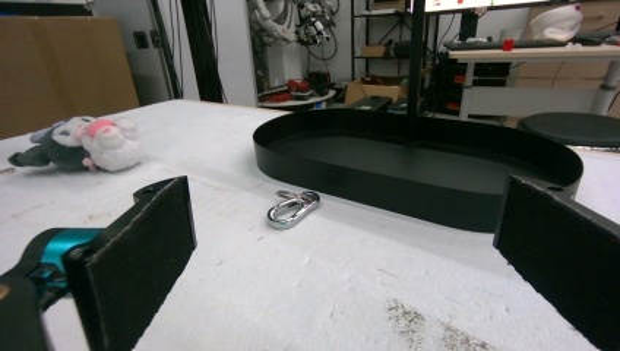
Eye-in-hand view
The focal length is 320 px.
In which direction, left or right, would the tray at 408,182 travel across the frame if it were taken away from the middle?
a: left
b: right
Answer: b
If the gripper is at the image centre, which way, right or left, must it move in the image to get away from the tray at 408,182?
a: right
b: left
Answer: b
